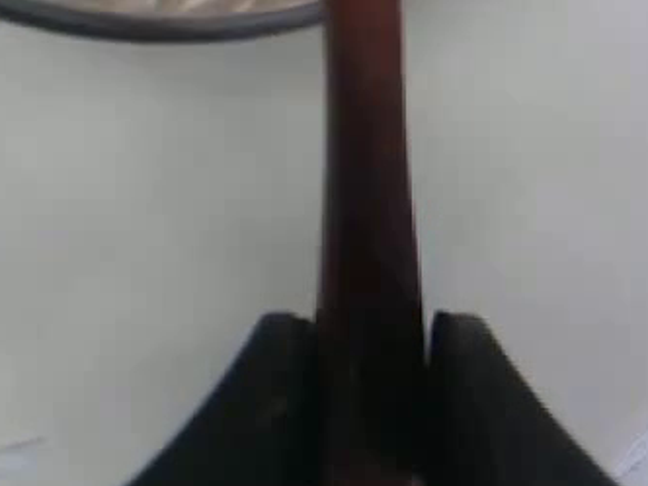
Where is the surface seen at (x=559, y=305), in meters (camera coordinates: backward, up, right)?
(-0.358, -0.023, 0.087)

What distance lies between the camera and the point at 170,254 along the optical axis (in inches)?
9.46

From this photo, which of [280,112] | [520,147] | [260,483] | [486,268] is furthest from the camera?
[486,268]

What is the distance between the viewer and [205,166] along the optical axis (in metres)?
0.226

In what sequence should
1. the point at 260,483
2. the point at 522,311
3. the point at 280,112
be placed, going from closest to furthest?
the point at 260,483, the point at 280,112, the point at 522,311

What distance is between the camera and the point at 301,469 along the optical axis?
10.0 centimetres

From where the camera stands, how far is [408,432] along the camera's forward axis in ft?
0.370

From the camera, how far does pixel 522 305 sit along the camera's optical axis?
345 millimetres

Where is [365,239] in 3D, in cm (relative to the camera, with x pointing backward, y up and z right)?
(-10.5, 0.0, 0.5)

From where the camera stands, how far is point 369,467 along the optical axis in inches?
4.43

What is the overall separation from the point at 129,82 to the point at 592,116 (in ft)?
0.494

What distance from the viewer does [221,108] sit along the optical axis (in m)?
0.216

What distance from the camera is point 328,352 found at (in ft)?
0.358

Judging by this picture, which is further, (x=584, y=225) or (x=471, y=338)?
(x=584, y=225)

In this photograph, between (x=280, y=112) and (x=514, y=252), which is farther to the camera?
(x=514, y=252)

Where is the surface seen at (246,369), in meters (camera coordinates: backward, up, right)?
(-0.102, -0.013, -0.008)

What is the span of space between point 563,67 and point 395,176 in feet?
0.579

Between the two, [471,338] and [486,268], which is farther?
[486,268]

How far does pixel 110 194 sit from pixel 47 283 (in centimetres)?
2.7

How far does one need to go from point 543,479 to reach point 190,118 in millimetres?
147

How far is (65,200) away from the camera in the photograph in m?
0.212

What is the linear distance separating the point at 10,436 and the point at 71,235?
6.6 centimetres

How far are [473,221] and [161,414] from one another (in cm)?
10.7
